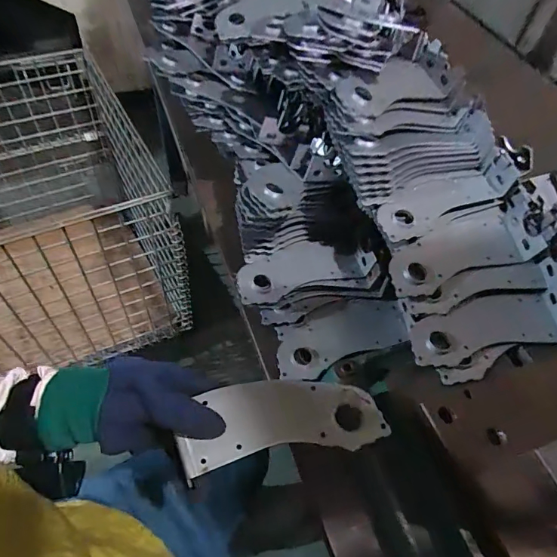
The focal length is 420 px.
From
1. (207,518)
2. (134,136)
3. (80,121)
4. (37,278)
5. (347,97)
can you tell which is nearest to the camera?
(347,97)

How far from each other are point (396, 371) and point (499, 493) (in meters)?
0.140

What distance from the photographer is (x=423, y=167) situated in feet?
1.635

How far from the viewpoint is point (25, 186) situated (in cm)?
124.6

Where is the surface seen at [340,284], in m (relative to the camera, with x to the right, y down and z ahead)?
(0.076, 0.008, 0.530)

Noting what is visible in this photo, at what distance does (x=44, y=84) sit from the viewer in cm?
104.9

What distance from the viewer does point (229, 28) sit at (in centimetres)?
55.9

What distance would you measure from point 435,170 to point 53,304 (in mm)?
745

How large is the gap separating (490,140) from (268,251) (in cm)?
29.2

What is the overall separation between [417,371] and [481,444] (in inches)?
3.49

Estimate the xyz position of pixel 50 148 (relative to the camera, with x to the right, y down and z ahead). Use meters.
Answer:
(-0.653, -0.372, 1.189)

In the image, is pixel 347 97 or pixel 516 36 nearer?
pixel 347 97

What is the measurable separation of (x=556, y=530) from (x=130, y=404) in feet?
1.135

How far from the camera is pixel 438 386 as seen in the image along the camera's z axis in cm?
41.7

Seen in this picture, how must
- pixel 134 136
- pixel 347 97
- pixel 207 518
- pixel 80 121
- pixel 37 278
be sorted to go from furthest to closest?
pixel 80 121, pixel 134 136, pixel 37 278, pixel 207 518, pixel 347 97

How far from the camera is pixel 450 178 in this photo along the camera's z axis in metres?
0.513

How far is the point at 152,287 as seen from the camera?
96.8cm

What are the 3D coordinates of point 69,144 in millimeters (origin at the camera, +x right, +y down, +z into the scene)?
(-608, -388, 1205)

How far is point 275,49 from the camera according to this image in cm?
55.9

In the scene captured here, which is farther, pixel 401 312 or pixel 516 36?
pixel 516 36

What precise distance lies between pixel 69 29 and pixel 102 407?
1.625m

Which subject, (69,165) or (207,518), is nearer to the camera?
(207,518)

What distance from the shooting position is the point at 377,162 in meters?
0.459
